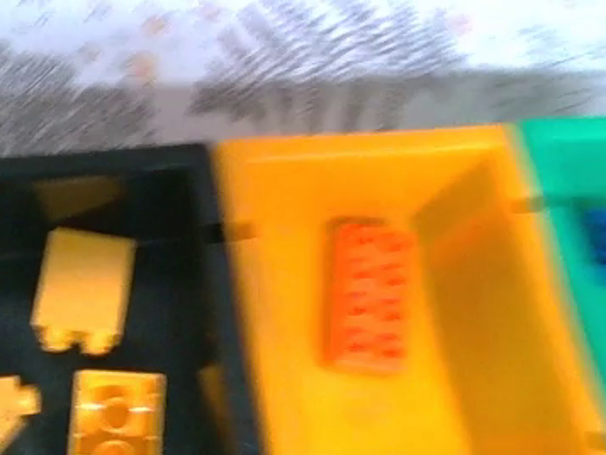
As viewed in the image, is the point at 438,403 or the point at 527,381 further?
the point at 438,403

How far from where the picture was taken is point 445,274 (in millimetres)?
307

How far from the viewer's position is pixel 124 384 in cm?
24.8

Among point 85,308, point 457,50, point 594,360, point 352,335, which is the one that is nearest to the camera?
point 85,308

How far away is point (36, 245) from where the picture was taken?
0.266 metres

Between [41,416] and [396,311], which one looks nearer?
[41,416]

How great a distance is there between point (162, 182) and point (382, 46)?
0.610 feet

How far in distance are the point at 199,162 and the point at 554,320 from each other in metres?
0.140

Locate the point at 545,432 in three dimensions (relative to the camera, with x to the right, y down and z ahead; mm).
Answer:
(89, 76, 254)

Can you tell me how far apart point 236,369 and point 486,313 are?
121 mm

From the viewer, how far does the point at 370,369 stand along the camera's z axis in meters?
0.285

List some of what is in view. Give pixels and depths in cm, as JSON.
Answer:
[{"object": "single red-orange brick", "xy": [369, 292], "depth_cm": 29.2}]

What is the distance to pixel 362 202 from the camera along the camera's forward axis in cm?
29.6

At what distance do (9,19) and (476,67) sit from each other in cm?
25.0

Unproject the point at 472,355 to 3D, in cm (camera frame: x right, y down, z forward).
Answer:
(7.2, 5.5, 29.3)

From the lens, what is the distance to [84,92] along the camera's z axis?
310mm

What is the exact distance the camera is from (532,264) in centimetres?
25.6

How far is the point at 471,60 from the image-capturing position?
386 millimetres
